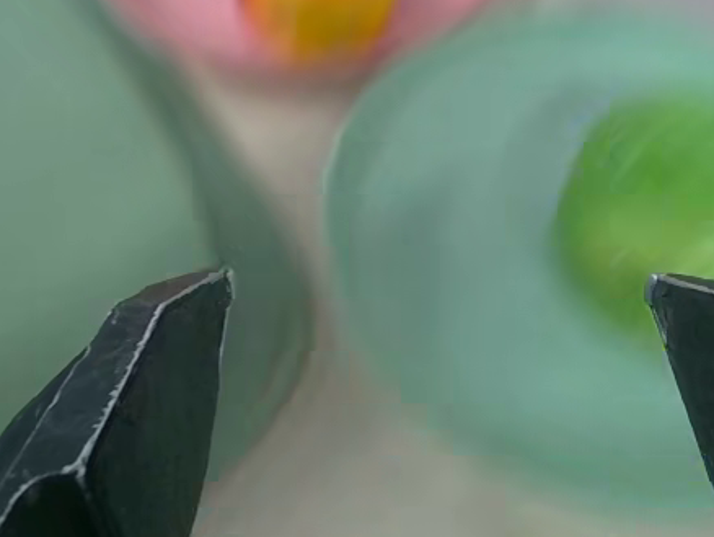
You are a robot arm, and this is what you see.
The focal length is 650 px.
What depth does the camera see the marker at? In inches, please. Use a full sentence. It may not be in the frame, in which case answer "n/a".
n/a

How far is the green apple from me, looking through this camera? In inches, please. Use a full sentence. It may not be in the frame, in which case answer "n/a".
The camera sees the green apple at a depth of 9 in.

